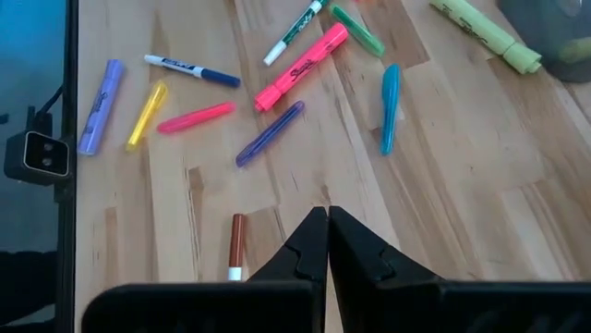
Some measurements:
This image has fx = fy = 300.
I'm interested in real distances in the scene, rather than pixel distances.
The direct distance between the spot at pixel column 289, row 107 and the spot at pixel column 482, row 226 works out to 202 millimetres.
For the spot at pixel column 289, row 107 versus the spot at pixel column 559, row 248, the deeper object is the spot at pixel column 289, row 107.
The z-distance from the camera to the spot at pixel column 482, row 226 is 237 millimetres.
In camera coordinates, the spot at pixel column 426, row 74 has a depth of 285 millimetres.
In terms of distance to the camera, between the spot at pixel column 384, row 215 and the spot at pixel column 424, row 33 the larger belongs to the spot at pixel column 424, row 33.
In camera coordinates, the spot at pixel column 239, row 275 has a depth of 260 millimetres.
